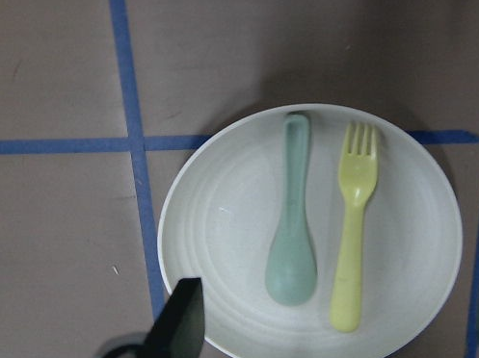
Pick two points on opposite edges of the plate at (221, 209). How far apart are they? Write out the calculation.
Real size: about 20.0 cm
Edges: (158, 239), (461, 239)
Size in pixels = 461 - 158 = 303 px
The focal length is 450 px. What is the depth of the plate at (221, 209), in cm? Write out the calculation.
Distance = focal length * real size / size in pixels = 450 * 20.0 / 303 = 29.7 cm
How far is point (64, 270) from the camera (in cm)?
33.1
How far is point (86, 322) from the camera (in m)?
0.345
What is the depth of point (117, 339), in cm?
35.1
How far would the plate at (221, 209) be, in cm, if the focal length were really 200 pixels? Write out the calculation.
Distance = focal length * real size / size in pixels = 200 * 20.0 / 303 = 13.2 cm
